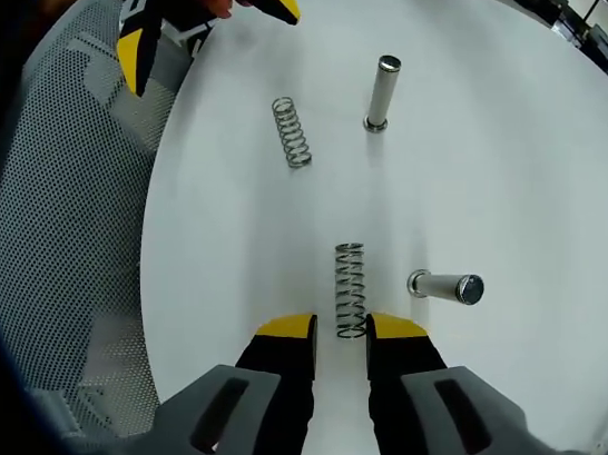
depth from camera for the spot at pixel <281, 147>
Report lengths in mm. 150 millimetres
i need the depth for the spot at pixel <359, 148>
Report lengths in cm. 14.2 centimetres
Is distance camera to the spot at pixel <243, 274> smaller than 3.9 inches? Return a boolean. false
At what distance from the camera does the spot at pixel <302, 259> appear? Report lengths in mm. 132 millimetres
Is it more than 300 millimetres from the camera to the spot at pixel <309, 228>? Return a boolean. false
